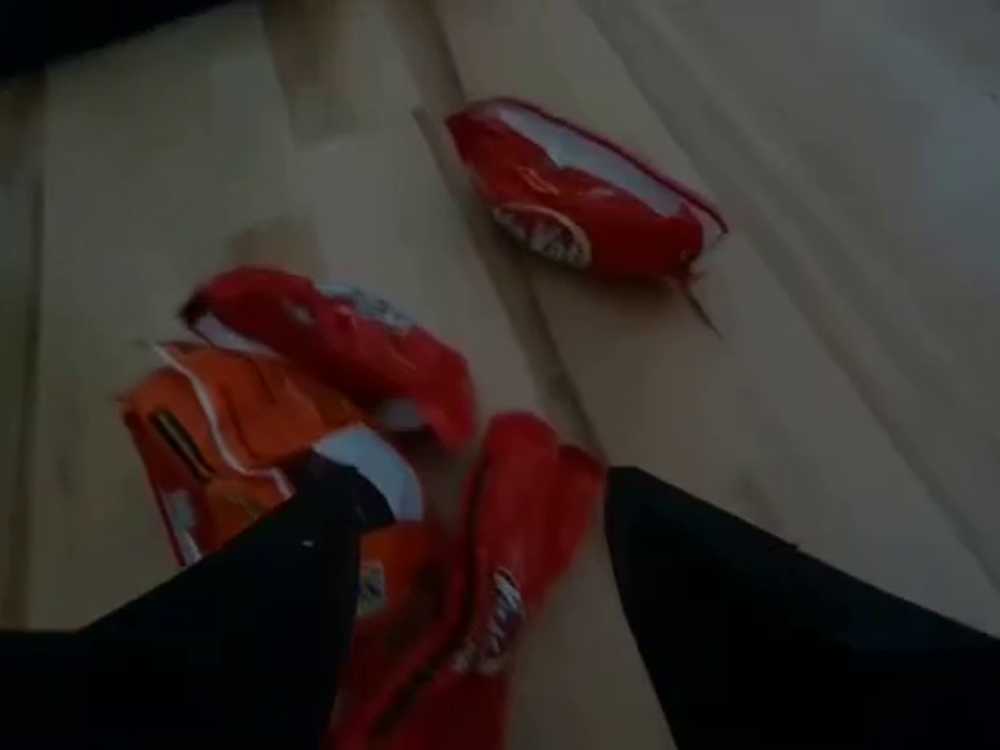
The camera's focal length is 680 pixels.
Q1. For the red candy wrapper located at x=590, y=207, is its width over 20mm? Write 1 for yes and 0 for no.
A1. 1

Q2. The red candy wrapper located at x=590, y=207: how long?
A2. End to end, the red candy wrapper located at x=590, y=207 spans about 76mm.

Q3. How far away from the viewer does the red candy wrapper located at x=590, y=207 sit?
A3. The red candy wrapper located at x=590, y=207 appears at a camera distance of 171mm.

